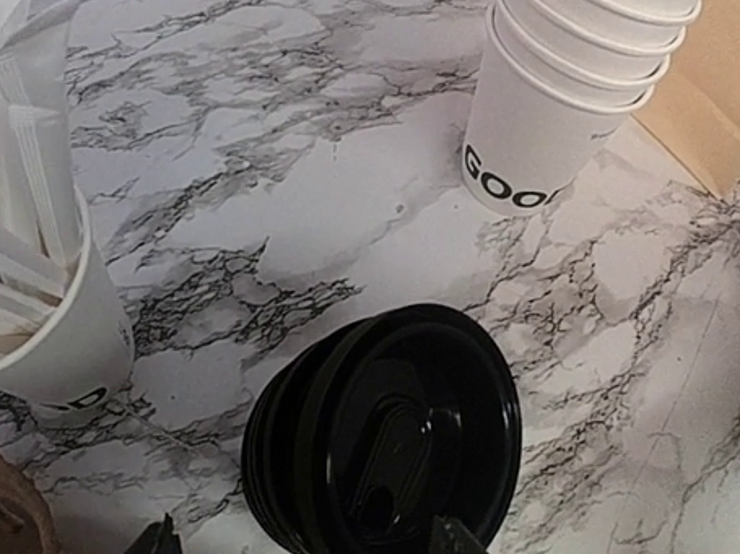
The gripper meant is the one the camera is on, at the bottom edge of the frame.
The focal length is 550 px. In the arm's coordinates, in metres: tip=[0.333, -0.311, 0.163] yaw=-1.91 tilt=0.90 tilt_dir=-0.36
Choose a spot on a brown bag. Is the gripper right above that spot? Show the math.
Brown bag: at (735, 90)
Going straight down, the gripper lands at: (300, 542)
Gap right in the picture ~ 0.283 m
Gap up in the picture ~ 0.223 m
Picture right, in the arm's axes = (cos(yaw), sin(yaw)) = (cos(-1.91), sin(-1.91)) = (-0.333, -0.943)
Picture up, in the arm's axes = (-sin(yaw), cos(yaw)) = (0.943, -0.333)
Move = gap right * picture right + gap up * picture up = 0.283 * (-0.333, -0.943) + 0.223 * (0.943, -0.333) = (0.116, -0.341) m
New position = tip + move = (0.333, -0.311) + (0.116, -0.341) = (0.449, -0.652) m
Length of the move = sqrt(0.116**2 + (-0.341)**2) = 0.360 m
Lined up (within 0.02 m)? 0.360 >= 0.02, so no
